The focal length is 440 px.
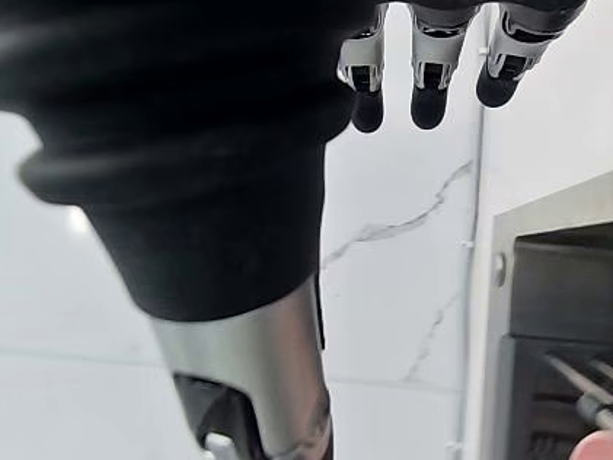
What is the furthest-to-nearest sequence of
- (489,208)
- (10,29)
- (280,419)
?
1. (489,208)
2. (280,419)
3. (10,29)

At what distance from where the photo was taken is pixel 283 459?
0.225ft

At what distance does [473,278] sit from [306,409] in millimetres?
457

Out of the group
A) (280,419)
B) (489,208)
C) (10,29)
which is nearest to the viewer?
(10,29)

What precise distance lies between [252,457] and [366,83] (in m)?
0.13

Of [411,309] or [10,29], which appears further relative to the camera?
[411,309]

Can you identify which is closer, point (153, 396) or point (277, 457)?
point (277, 457)

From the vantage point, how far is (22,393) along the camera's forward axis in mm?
534

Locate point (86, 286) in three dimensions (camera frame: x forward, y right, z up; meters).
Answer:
(0.526, -0.246, -0.063)

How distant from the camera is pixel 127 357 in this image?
20.53 inches

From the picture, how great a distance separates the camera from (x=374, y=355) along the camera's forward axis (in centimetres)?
50.7

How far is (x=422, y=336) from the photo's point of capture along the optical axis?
0.50 meters

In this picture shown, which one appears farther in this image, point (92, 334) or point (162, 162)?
point (92, 334)

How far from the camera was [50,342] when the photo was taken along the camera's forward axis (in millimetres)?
531

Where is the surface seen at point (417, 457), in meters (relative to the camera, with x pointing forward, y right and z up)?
(0.495, 0.126, -0.258)

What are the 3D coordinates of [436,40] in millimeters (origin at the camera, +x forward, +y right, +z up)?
(126, 39, 57)

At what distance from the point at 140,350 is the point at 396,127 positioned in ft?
1.28

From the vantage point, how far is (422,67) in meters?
0.15

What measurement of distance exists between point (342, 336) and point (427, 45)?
42.5 cm

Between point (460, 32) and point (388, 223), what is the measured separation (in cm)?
39.6

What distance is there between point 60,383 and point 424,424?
41.3 centimetres

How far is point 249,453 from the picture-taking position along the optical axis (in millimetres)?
67

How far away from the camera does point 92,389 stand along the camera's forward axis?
525mm
